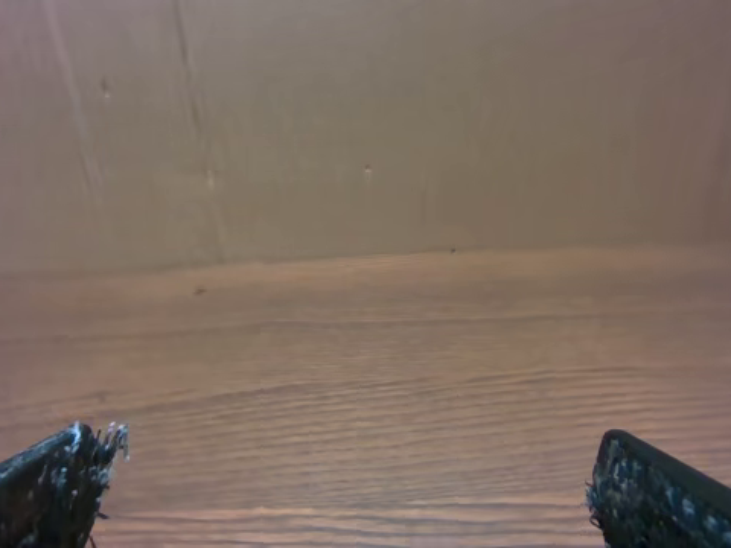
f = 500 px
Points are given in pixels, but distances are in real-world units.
* **range point (43, 22) to point (386, 347):** 0.510 m
* **point (386, 347) depth (from camera):** 0.452 m
* **farthest of point (43, 22) and point (232, 356):** point (43, 22)
* **distance from point (424, 26) to point (232, 356):** 0.399 m
* **proximity winner point (159, 306) vs point (419, 340):** point (419, 340)
* **direct distance point (159, 306)–point (419, 340):** 0.295 m
